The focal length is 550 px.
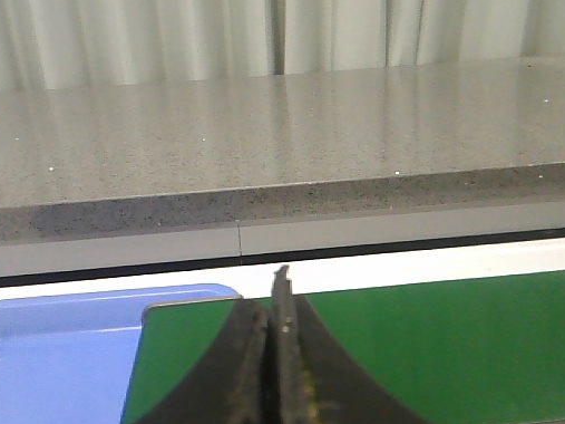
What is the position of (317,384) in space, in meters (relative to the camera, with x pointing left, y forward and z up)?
(-0.005, 0.080, -0.025)

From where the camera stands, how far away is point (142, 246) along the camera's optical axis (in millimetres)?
602

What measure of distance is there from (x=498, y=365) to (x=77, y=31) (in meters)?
0.996

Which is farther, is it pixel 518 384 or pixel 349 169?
pixel 349 169

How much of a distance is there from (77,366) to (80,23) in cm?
79.9

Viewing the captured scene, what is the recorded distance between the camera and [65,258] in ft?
1.965

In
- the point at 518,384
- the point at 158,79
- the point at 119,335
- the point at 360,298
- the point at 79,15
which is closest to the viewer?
the point at 518,384

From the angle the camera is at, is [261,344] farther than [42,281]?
No

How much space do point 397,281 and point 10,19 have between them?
908 mm

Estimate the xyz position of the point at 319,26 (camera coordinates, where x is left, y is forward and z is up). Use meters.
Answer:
(-0.075, 1.118, 0.379)

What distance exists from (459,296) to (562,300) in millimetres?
71

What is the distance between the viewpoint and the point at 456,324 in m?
0.392

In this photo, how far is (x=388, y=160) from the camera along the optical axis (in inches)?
25.08

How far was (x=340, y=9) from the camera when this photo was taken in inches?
43.45

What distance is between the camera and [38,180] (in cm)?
63.1

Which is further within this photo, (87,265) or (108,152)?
(108,152)

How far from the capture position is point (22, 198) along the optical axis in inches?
22.93

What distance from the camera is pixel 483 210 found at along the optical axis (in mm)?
627

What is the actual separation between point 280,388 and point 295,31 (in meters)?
1.101

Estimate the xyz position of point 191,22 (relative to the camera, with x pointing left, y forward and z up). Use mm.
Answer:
(181, 1077, 374)

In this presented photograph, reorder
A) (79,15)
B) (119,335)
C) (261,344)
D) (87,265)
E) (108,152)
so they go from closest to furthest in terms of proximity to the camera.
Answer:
(261,344) < (119,335) < (87,265) < (108,152) < (79,15)

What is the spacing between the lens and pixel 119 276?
2.026 ft

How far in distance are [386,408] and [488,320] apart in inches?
13.70
